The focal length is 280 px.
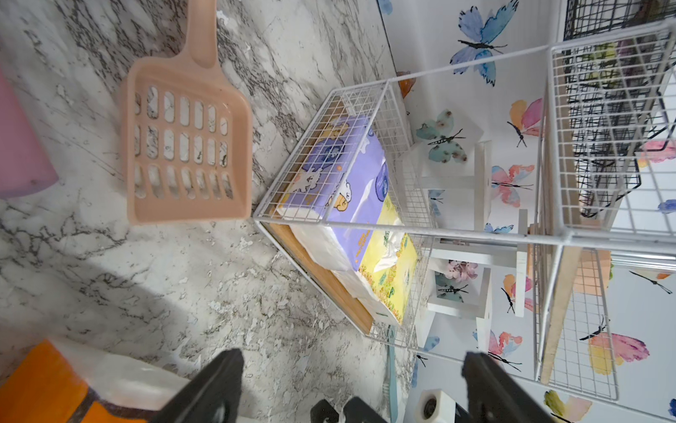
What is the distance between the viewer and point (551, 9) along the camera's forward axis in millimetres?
403

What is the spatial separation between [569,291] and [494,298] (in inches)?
27.54

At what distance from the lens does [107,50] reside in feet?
0.569

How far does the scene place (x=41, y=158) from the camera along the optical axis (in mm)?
139

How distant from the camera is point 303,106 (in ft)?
1.045

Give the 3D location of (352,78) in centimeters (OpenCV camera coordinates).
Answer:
(2.3, -17.9, 40.2)

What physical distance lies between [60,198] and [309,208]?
15.0cm

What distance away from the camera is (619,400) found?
0.577 m

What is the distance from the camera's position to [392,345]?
0.525 meters

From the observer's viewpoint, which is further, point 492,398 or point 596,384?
point 596,384

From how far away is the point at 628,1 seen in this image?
33.4cm

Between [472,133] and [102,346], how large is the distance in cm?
66.8

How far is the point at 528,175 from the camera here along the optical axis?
0.648m

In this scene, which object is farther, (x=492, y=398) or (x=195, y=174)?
(x=195, y=174)

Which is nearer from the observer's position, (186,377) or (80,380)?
(80,380)

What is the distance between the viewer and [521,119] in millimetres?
550

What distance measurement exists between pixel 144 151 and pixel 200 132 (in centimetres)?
4.2

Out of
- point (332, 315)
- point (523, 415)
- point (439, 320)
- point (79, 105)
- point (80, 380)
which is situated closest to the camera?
point (523, 415)

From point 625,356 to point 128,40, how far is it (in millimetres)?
975

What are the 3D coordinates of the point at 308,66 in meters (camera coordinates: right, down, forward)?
(-0.032, -0.155, 0.322)

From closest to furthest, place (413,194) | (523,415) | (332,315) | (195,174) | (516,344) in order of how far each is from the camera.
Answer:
(523,415) → (195,174) → (332,315) → (413,194) → (516,344)

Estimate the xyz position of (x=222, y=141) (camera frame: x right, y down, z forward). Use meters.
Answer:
(-0.094, -0.054, 0.236)

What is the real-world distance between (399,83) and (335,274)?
1.382ft
